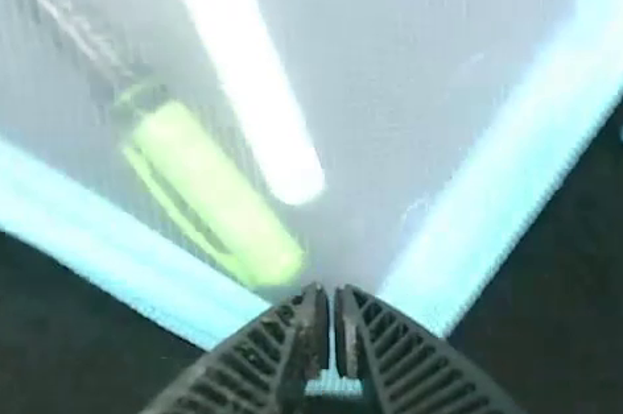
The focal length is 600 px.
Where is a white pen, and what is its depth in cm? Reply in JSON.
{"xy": [234, 62], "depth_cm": 14.1}
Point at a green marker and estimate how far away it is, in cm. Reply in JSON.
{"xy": [207, 193], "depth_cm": 13.5}
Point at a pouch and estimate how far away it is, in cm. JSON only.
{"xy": [425, 74], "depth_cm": 15.8}
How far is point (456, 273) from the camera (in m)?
0.155
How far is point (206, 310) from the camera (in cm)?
13.3
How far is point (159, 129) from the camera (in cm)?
13.3
